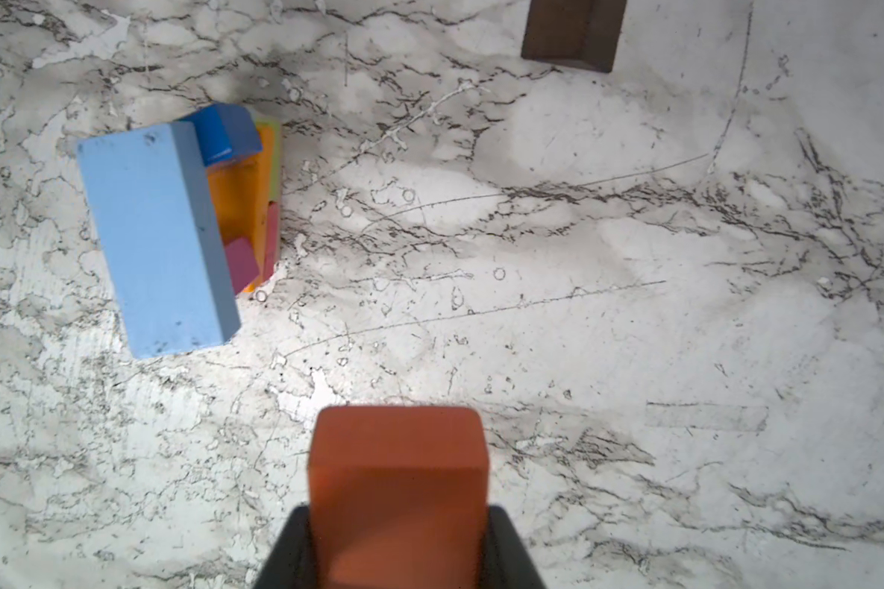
the depth at the light blue block at (147, 183)? Tell me briefly.
Maybe 136 millimeters.
What's the light blue block at (147, 183)'s width? Answer in a sentence.
I'd estimate 31 millimeters.
What distance separates the dark brown block at (574, 15) from the camera? Tell me briefly.
Approximately 192 millimeters.
